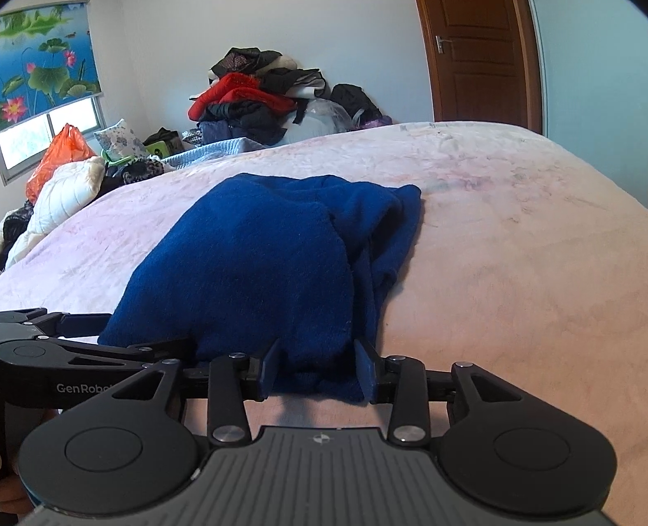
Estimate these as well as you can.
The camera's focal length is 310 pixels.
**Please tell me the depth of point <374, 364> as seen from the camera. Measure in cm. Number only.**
9.6

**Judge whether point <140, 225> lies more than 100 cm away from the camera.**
no

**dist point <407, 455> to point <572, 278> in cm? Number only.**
19.9

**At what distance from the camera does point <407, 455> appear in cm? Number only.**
4.9

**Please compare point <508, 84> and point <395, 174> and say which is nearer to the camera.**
point <395, 174>

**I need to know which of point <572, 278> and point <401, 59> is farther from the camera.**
point <401, 59>

